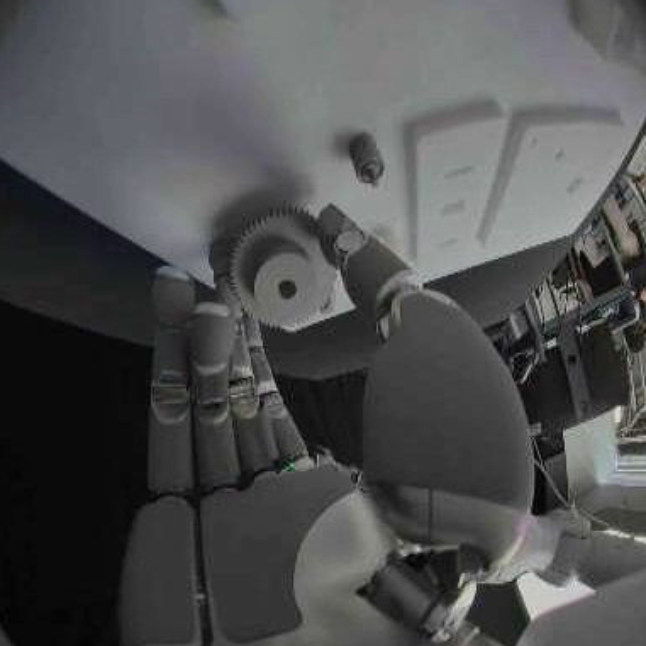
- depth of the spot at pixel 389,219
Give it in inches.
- roughly 6 in
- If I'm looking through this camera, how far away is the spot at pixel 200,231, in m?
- roughly 0.12 m
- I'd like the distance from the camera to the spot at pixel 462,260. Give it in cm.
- roughly 21 cm
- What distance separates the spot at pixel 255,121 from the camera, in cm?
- roughly 8 cm
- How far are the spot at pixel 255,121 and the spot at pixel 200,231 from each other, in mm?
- roughly 67 mm
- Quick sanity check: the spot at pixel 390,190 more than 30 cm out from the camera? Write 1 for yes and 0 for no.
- 0
